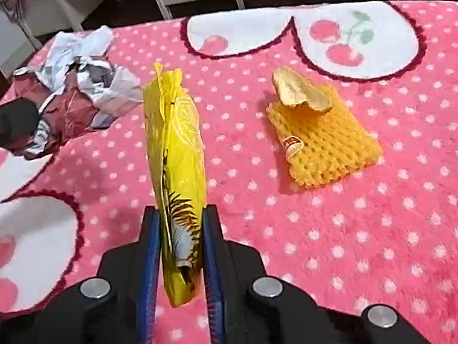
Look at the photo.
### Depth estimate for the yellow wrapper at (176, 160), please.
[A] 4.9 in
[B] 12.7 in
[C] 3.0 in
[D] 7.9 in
[A] 4.9 in

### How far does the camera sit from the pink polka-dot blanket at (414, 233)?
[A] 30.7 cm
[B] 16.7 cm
[B] 16.7 cm

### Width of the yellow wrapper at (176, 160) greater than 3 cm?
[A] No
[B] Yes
[A] No

